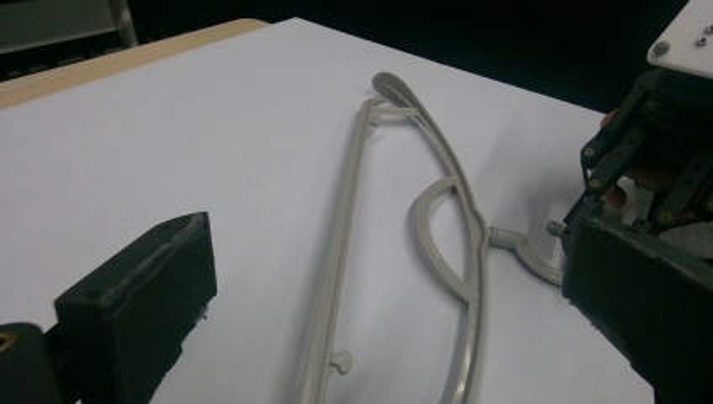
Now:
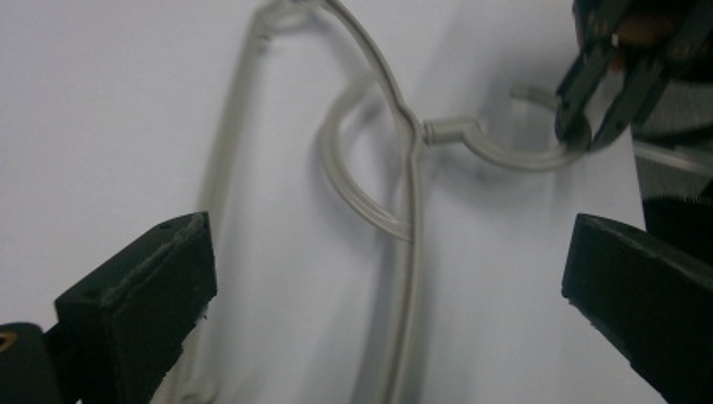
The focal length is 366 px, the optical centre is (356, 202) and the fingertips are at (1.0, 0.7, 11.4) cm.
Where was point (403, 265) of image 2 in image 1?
[473, 323]
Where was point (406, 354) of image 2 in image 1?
[475, 380]
